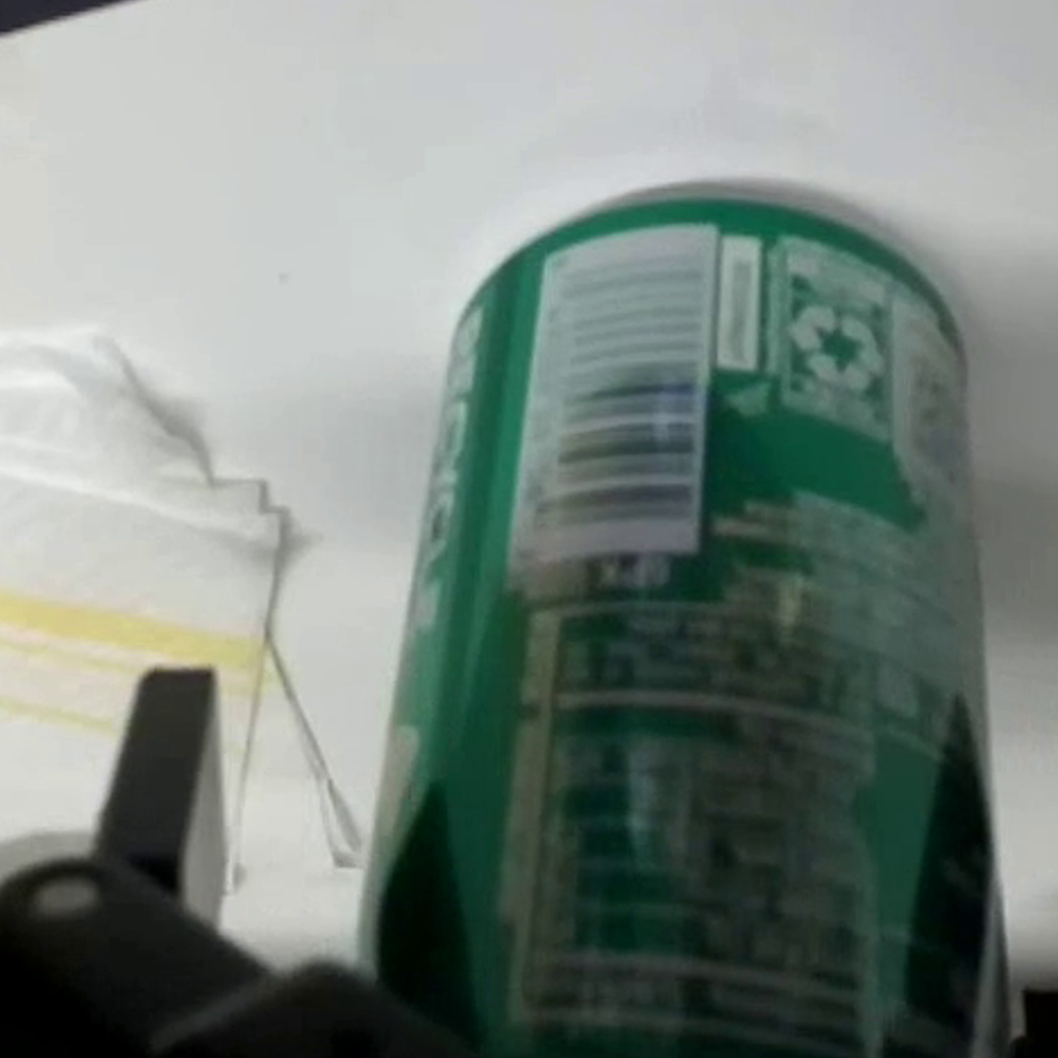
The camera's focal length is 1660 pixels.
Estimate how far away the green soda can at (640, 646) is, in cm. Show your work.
Physical size ~ 5.4 cm
Endpoints: (399, 659), (982, 628)
Size in the image = sqrt((982 - 399)**2 + (659 - 628)**2) = 584 px
Depth = focal length * physical size / size in the image = 1660 * 5.4 / 584 = 15.3 cm
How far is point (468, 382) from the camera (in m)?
0.174
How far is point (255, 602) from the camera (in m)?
0.245
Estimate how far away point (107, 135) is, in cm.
17.3
